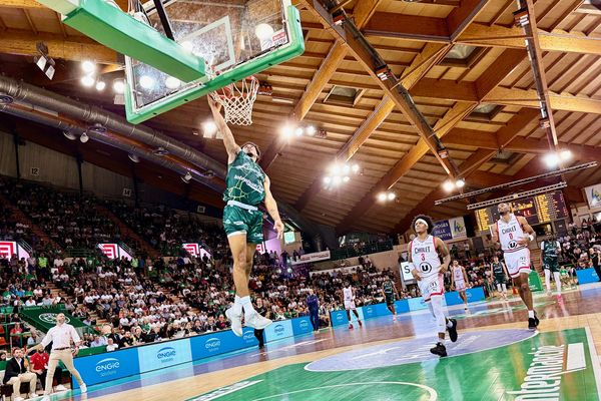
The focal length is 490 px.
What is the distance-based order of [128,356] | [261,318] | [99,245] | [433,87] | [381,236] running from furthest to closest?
1. [381,236]
2. [99,245]
3. [433,87]
4. [128,356]
5. [261,318]

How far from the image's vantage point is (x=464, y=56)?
55.0 feet

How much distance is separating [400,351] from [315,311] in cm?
1190

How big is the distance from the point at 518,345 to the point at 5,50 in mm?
14279

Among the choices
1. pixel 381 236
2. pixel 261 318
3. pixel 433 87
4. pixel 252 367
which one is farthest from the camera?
pixel 381 236

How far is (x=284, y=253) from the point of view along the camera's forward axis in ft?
116

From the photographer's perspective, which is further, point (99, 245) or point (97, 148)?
point (97, 148)

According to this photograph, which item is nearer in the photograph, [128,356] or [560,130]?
[128,356]

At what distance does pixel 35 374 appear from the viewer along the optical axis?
11445mm

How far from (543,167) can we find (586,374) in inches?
997

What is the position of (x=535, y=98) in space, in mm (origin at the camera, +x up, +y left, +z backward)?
(3785, -8745, -18062)

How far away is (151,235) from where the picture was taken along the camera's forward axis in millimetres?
30297

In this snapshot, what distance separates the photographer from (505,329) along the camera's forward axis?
842 centimetres

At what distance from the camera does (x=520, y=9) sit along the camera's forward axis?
12.1 m

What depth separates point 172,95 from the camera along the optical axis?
4441 millimetres

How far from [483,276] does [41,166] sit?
27.9 metres

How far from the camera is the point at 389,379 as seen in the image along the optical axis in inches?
217

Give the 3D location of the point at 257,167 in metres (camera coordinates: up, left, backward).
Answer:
(0.31, 0.41, -4.65)

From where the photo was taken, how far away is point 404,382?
5184 mm

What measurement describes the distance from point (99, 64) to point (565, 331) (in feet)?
46.5

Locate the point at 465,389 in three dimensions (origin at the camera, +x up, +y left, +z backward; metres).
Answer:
(-1.68, -1.47, -4.32)

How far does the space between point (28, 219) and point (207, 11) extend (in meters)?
24.5

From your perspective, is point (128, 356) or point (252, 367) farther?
point (128, 356)
